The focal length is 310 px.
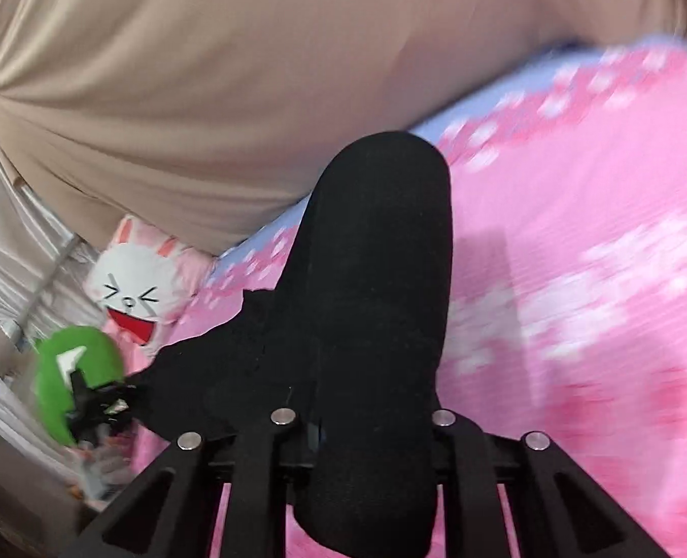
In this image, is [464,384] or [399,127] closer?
[464,384]

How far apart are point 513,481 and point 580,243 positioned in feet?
0.655

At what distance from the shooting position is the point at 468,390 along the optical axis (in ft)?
0.612

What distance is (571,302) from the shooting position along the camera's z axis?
0.168 metres

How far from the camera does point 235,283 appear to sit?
641 millimetres

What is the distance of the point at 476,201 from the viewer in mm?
296

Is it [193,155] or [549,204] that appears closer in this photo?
[549,204]

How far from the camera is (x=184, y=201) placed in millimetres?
676

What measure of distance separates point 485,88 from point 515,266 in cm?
37.4

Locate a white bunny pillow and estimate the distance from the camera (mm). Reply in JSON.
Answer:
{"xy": [133, 297], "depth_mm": 761}

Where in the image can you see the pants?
[377,312]

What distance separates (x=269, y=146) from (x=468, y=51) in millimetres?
368

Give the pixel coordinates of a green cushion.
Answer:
(100,358)

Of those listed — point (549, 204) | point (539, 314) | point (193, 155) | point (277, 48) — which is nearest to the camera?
point (539, 314)

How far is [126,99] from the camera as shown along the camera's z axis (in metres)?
0.399

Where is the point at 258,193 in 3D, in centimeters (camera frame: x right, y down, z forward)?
(-18.7, -18.5, 64.3)

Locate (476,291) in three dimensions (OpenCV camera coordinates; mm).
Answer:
(105, 10, 232)

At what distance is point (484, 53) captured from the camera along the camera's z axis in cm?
34.3

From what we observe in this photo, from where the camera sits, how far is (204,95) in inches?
15.92

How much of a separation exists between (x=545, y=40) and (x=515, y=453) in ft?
1.780
